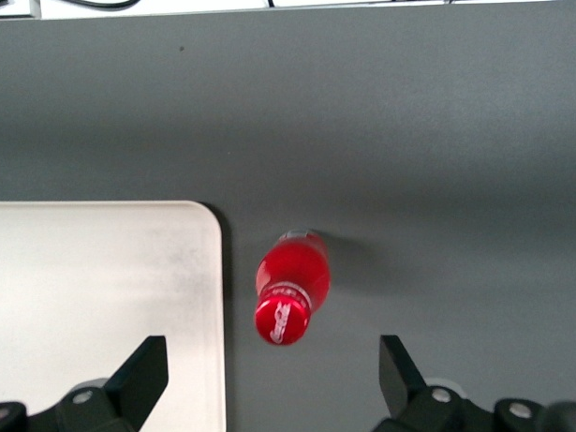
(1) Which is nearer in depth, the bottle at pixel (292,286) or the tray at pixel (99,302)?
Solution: The bottle
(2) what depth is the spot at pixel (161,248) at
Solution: 35 centimeters
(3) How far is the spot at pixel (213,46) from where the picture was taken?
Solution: 34 centimeters
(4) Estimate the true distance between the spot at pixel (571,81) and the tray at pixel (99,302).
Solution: 49 centimeters
